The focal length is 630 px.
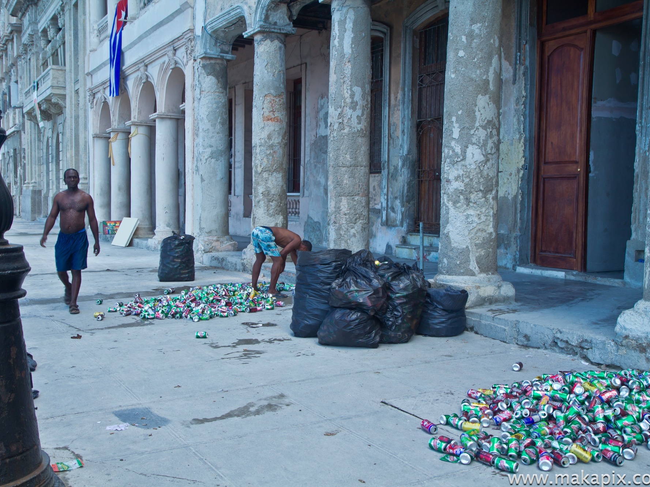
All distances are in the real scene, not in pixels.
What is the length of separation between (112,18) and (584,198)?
1476 cm

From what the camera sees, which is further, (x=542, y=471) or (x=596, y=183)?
(x=596, y=183)

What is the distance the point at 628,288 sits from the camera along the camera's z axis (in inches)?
301

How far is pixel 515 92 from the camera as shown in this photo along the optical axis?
29.5ft

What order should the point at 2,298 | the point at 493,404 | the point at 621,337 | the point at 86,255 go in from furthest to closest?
the point at 86,255, the point at 621,337, the point at 493,404, the point at 2,298

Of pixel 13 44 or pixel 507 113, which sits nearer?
pixel 507 113

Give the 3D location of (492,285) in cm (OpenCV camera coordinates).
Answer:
(174, 43, 653)

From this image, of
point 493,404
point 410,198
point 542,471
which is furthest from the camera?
point 410,198

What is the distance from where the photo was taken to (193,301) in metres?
7.71

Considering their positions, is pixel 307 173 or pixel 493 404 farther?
pixel 307 173

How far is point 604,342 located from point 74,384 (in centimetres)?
409

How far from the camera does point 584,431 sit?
11.5ft

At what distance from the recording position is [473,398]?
4.11 meters

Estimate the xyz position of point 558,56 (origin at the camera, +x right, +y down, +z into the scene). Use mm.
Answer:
(3225, -2594, 8712)

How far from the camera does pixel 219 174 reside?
12290 millimetres

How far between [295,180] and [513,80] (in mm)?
7283

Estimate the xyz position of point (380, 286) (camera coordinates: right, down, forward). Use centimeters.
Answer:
(50, 39, 560)

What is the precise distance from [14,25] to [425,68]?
31202 millimetres

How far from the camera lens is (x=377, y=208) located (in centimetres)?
1211

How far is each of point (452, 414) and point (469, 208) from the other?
3103 millimetres

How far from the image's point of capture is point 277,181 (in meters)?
10.4

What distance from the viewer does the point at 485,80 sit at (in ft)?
21.1

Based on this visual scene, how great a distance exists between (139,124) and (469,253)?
1220 centimetres
